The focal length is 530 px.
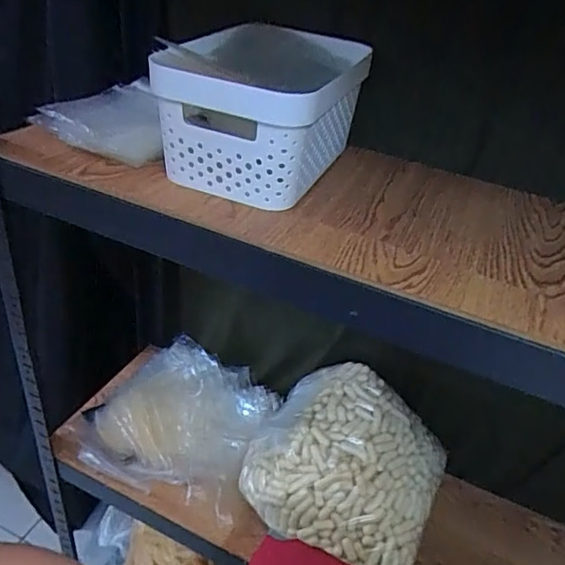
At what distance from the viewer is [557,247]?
1.851ft

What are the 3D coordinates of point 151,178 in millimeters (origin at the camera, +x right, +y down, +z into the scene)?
(-140, -111, 570)

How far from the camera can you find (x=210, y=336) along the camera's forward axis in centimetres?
98.2

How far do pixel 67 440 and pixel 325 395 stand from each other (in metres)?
0.443

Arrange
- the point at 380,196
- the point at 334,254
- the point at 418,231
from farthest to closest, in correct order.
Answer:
the point at 380,196, the point at 418,231, the point at 334,254

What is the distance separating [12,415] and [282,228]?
125.2 centimetres

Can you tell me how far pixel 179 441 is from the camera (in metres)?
0.848

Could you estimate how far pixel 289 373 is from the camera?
94.5 centimetres

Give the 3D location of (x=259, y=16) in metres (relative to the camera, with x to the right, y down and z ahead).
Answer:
(-0.028, -0.319, 0.638)

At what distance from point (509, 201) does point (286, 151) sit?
11.92 inches

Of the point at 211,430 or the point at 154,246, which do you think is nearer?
the point at 154,246

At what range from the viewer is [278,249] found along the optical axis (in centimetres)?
48.6

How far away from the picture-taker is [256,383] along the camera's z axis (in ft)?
3.174

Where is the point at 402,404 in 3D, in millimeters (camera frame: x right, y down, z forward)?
(176, 180, 784)

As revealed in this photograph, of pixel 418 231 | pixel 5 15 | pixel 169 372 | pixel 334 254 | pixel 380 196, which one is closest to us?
pixel 334 254

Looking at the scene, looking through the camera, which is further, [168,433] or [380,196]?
[168,433]

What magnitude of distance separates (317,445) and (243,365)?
0.341 meters

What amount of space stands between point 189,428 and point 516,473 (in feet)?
1.719

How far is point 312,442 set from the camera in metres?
0.710

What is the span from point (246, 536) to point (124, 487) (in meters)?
0.203

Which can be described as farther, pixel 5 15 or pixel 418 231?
pixel 5 15

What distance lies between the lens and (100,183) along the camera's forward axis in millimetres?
543

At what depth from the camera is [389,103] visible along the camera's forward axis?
2.157ft
